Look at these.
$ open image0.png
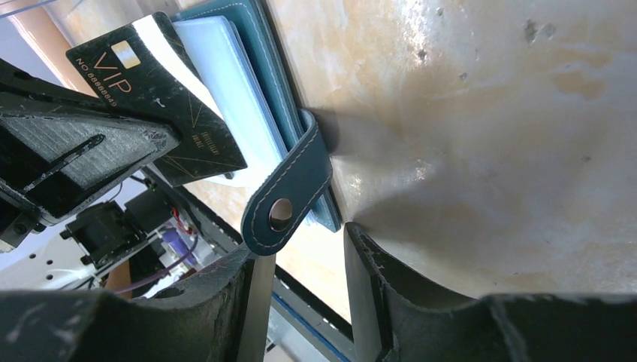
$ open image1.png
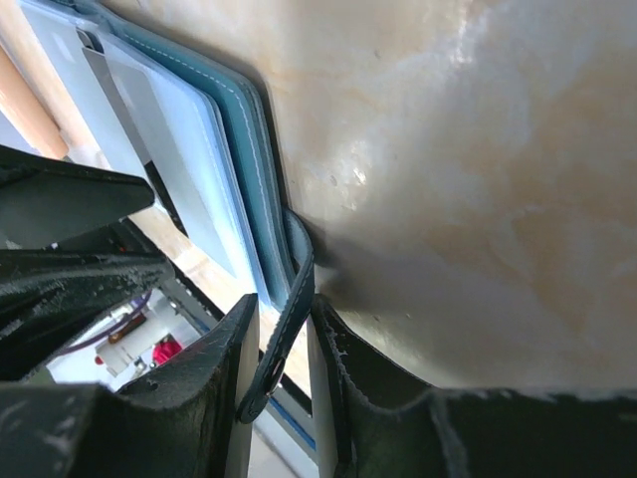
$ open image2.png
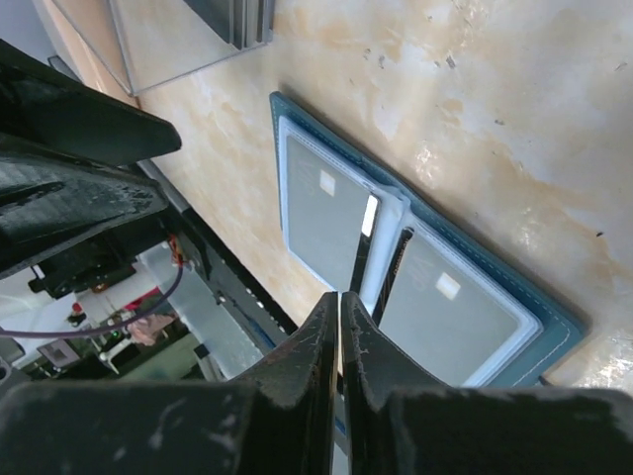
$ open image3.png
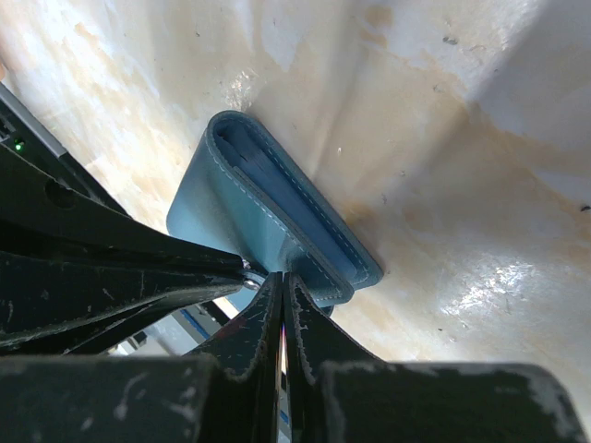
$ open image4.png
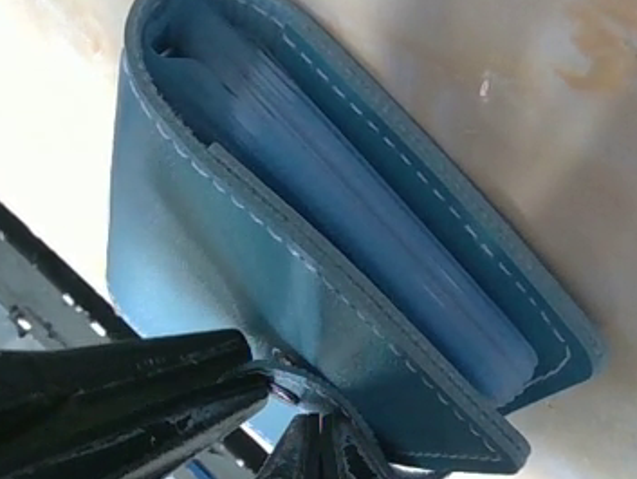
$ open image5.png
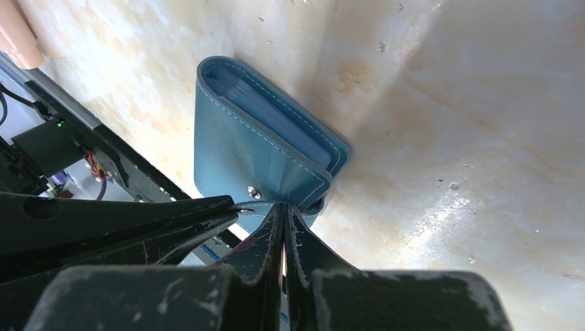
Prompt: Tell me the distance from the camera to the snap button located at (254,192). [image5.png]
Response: about 15.2 centimeters

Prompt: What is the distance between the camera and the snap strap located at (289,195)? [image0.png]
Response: about 10.4 centimeters

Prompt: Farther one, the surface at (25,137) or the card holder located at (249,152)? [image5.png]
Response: the surface at (25,137)

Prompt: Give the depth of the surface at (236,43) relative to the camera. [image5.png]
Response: about 12.7 centimeters

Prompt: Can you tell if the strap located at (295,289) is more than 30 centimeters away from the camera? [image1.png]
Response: no

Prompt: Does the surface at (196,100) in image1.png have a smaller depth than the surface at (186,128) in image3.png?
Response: yes

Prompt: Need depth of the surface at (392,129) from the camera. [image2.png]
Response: about 15.4 centimeters

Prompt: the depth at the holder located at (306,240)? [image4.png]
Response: about 10.4 centimeters

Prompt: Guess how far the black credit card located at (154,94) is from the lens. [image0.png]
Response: about 16.2 centimeters

